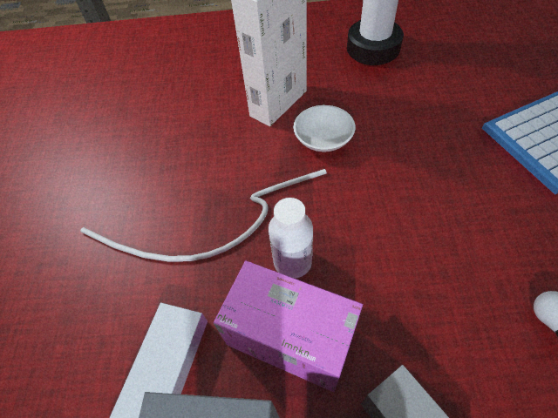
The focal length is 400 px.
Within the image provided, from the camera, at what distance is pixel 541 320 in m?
0.400

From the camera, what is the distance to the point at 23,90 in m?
0.672

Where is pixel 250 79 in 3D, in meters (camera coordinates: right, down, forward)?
(-0.039, -0.175, 0.539)

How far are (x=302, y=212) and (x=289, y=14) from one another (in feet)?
0.887

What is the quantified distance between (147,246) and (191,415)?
30.7 centimetres

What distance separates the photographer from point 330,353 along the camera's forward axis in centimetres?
33.4

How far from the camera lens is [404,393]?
13.19 inches

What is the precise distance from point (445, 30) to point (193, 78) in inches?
17.41

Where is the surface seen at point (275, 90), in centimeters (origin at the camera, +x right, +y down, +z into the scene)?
(-0.6, -16.5, 55.2)

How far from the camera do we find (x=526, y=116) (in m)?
0.550

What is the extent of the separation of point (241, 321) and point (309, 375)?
0.084m

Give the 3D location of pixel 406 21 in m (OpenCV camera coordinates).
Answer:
(0.229, -0.337, 0.717)

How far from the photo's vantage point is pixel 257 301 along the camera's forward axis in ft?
1.189

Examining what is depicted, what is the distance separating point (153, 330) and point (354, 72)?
1.608ft

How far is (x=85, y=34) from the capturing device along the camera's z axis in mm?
755

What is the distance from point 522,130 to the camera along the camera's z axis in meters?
0.536

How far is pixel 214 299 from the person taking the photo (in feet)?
1.465

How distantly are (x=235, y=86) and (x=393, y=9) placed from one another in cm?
26.6
